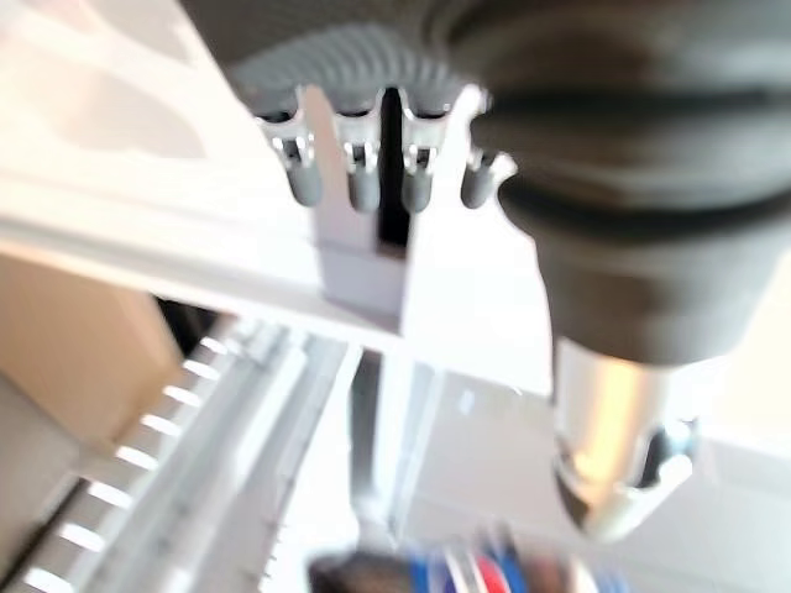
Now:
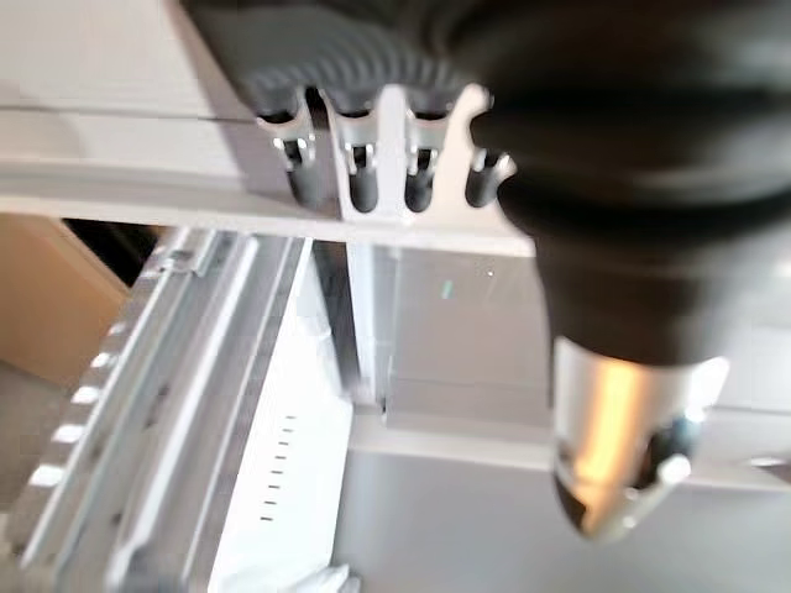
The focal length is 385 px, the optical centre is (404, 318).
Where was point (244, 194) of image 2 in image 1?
[325, 302]
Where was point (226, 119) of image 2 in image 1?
[328, 246]
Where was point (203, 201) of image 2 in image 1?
[290, 304]
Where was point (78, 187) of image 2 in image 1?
[189, 278]
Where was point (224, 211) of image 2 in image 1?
[306, 315]
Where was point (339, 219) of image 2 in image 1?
[404, 335]
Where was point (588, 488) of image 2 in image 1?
on the gripper
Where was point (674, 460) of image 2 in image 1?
on the gripper
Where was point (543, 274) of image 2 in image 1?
on the gripper
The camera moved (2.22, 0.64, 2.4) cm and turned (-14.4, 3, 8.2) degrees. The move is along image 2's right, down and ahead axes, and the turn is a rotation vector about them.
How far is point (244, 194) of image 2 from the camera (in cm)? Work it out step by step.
Match in image 1: (325, 302)
Lens distortion: small
With the camera's turn undone = (325, 302) rotated by (14.4, -3, -8.2) degrees = (291, 215)
Parallax in x = 291 - 244 = 47 px
Pixels from centre = 291 - 404 = -113 px
Depth = (focal length × move right - pixels from centre × move ahead) / parallax = (385 × 2.22 - (-113) × 2.4) / 47 = (854.7 - (-271.2)) / 47 = 1125.9 / 47 = 24.0 cm
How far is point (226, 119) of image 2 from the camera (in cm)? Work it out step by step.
Match in image 1: (328, 246)
Lens distortion: small
With the camera's turn undone = (328, 246) rotated by (14.4, -3, -8.2) degrees = (282, 152)
Parallax in x = 282 - 226 = 56 px
Pixels from centre = 282 - 404 = -122 px
Depth = (focal length × move right - pixels from centre × move ahead) / parallax = (385 × 2.22 - (-122) × 2.4) / 56 = (854.7 - (-292.8)) / 56 = 1147.5 / 56 = 20.5 cm
